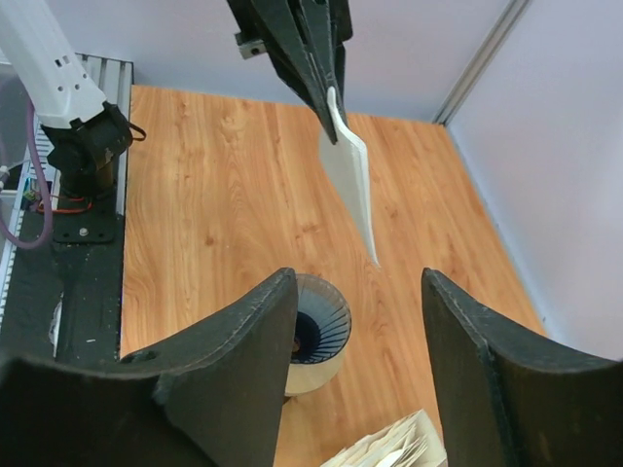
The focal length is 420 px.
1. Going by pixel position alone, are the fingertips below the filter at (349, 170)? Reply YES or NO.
YES
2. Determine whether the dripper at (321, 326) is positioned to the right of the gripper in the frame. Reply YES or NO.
NO
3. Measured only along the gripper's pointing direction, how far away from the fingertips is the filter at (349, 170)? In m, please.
about 0.115 meters
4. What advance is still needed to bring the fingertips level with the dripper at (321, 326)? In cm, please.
about 12.9 centimeters
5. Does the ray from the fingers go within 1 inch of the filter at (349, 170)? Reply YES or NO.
NO
